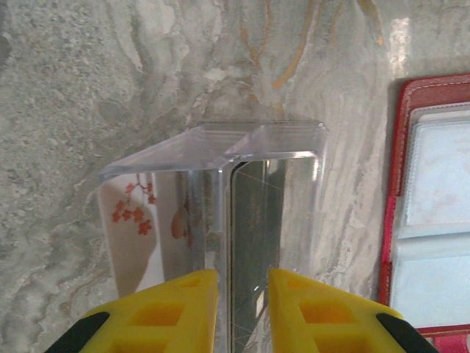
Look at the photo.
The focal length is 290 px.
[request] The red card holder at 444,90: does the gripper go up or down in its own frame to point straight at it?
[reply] up
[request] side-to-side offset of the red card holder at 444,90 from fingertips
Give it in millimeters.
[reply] right: 91
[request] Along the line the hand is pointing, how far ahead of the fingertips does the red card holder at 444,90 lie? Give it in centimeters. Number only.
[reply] 6.6
